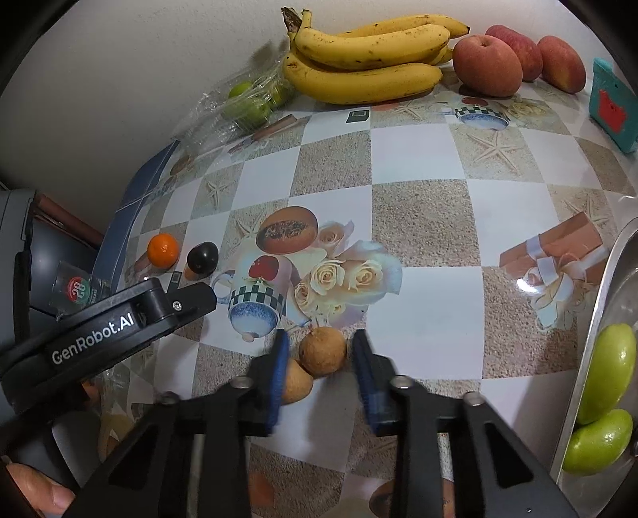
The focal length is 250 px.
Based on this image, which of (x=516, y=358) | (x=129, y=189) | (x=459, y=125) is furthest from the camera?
(x=129, y=189)

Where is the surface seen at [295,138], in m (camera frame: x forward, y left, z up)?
(0.212, 0.022, 0.132)

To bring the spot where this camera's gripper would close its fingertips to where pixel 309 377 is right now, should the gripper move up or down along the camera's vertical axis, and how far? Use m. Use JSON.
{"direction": "down", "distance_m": 0.018}

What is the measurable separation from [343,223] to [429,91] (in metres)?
0.176

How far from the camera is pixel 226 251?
198 mm

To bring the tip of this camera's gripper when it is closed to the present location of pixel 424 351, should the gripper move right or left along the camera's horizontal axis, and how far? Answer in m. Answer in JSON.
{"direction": "right", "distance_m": 0.054}

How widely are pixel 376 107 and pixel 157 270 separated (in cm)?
29.1

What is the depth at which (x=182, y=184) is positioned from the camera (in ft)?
0.928

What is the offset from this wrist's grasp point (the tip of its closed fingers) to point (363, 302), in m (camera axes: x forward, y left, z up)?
(0.006, -0.024, 0.021)

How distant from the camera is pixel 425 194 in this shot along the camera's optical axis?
140 mm

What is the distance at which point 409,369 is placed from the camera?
11.3 cm

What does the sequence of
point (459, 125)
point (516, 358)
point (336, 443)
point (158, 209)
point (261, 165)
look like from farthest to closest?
point (158, 209), point (261, 165), point (459, 125), point (336, 443), point (516, 358)

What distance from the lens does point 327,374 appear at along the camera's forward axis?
0.392 ft

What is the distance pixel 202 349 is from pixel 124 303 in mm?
113

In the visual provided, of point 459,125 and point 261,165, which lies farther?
point 261,165

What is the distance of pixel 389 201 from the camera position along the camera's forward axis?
14.9cm

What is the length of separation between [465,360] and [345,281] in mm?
82

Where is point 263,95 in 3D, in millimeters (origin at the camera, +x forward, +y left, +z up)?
(219, 61, 204)

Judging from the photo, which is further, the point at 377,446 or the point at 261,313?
the point at 261,313

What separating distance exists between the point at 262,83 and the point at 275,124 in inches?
2.21

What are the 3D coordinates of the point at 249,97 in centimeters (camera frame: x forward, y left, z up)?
(21.7, 7.7, 20.2)

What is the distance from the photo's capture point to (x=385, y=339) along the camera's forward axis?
0.406ft

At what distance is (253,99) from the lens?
220 mm

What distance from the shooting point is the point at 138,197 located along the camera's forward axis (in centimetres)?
38.9

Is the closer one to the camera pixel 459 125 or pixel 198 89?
pixel 459 125

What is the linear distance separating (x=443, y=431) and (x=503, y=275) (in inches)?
3.55

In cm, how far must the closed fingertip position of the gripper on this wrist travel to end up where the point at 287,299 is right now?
4.0
